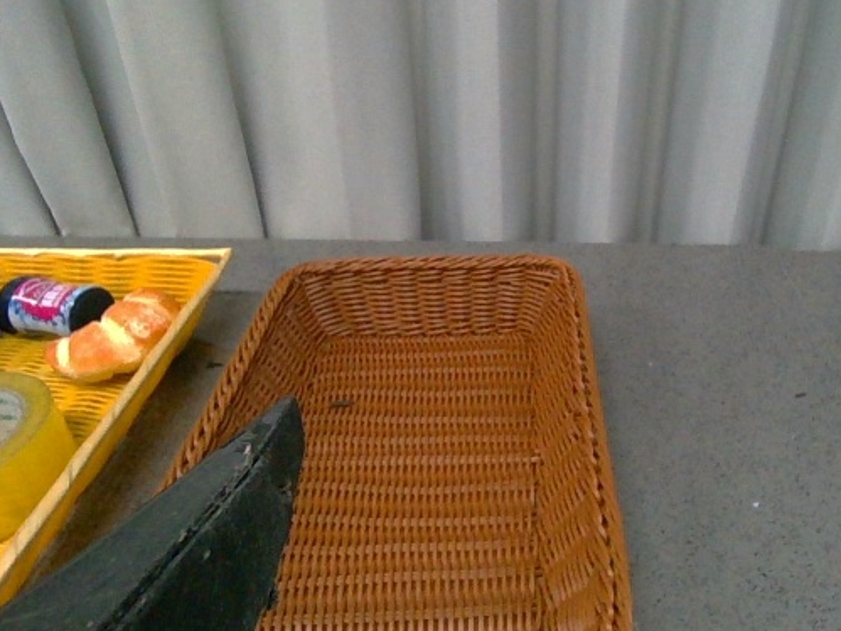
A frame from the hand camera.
How far away is the tape seen at (22, 439) from the hand's fingertips? Use a full sentence.
Answer:
The gap between the jaw tips and the tape seen at (22, 439) is about 41.5 centimetres.
